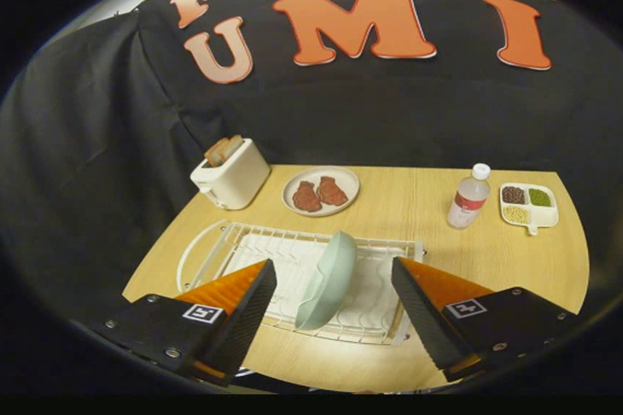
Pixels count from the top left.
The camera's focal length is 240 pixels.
Operator: If the white dish rack at <370, 320> marks the destination, how far should the small bottle at <473, 189> travel left/right, up/down and forward/back as the camera sees it? Give it in inches. No need to be exact.
Robot: left 6, then down 10, then back 0
Operator: If the robot picked up the small bottle, would it need to carry it left or right to reach the plate at <348, 182>?
Robot: left
Operator: Does the plate at <348, 182> span more than 20 inches in width?
Robot: nope
Operator: Image question: is the white dish rack at <370, 320> up or down from the plate at <348, 182>?
Robot: down
Operator: Is the plate at <348, 182> at a larger or smaller distance from the camera than the small bottle? Say farther or closer.
Robot: farther
